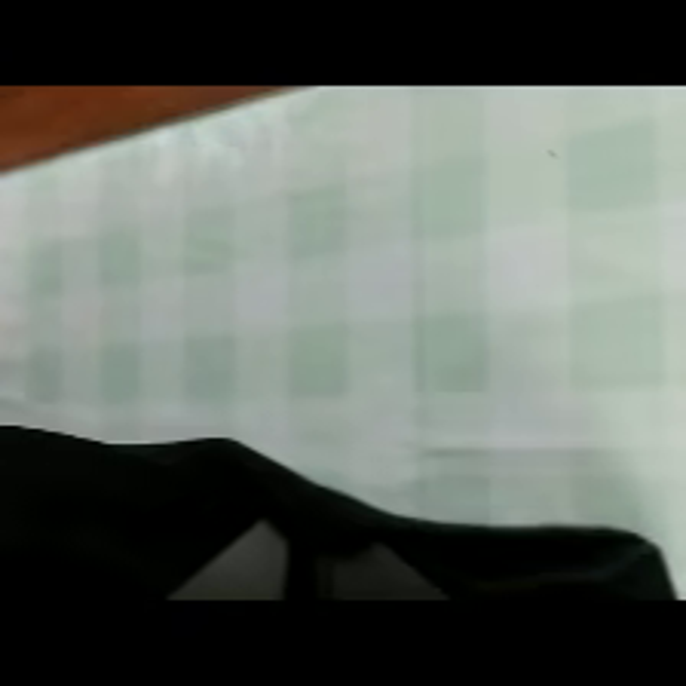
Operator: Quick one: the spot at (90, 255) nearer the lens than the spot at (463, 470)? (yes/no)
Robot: no
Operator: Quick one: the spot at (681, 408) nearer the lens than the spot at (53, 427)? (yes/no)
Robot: yes
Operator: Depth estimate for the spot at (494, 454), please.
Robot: around 341 millimetres
